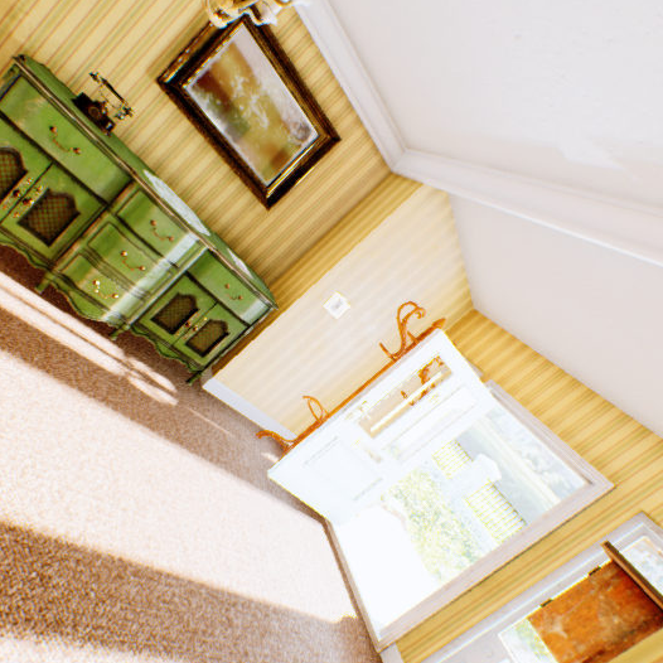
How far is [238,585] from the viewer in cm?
247

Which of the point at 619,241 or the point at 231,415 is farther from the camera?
the point at 231,415

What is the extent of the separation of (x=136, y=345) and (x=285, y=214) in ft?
6.57

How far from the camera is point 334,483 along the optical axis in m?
4.02

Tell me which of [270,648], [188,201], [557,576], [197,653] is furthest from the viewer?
[188,201]

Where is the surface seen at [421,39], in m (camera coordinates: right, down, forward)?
(0.58, -1.90, 2.83)

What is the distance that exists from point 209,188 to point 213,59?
3.32 feet

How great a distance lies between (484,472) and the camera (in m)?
16.0

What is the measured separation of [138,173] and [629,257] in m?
3.29

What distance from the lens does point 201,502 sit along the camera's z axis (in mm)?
2769

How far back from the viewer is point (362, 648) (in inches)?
121

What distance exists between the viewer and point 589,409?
3534 millimetres

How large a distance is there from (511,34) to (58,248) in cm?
320

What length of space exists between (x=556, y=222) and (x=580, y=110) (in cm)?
67

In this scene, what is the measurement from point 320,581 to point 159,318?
269 centimetres

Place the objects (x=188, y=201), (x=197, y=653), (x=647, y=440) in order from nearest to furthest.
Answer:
(x=197, y=653), (x=647, y=440), (x=188, y=201)

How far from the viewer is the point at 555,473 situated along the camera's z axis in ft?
210

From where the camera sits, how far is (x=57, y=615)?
1.51 m

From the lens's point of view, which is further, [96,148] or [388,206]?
[388,206]

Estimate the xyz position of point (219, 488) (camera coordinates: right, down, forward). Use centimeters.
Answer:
(-89, 125, 308)

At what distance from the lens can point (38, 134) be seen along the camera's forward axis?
2.64m

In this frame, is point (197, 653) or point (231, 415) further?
point (231, 415)

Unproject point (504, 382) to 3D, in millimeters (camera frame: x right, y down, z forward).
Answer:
(1729, 528, 4130)
